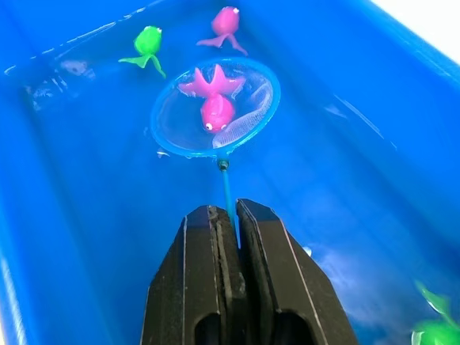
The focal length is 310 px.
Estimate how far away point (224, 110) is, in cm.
16.6
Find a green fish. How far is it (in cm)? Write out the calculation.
Position in the image: (144, 39)
Opposite edges: (142, 68), (157, 27)
Apparent size = sqrt((157 - 142)^2 + (68 - 27)^2) = 44 px
Actual size: about 2.9 cm
Distance from the camera = focal length * actual size / apparent size = 310 * 2.9 / 44 = 20.4 cm
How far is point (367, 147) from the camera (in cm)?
16.7
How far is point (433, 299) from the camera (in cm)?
13.3
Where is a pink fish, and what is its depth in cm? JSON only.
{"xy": [215, 112], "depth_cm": 16.5}
